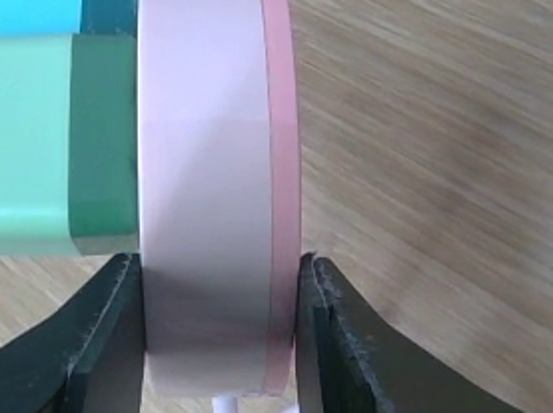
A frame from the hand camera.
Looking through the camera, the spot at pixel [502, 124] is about 0.272 m away.
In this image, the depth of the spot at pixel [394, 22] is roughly 0.293 m.
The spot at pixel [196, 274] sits 0.135 m from the camera.
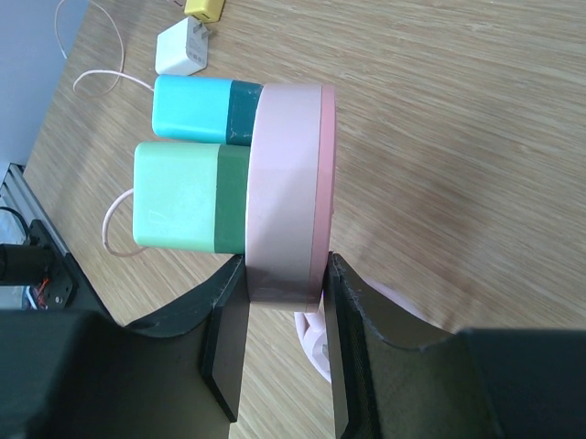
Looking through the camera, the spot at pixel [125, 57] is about 0.530 m away.
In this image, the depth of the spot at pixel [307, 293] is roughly 0.129 m.
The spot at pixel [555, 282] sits 0.208 m from the camera.
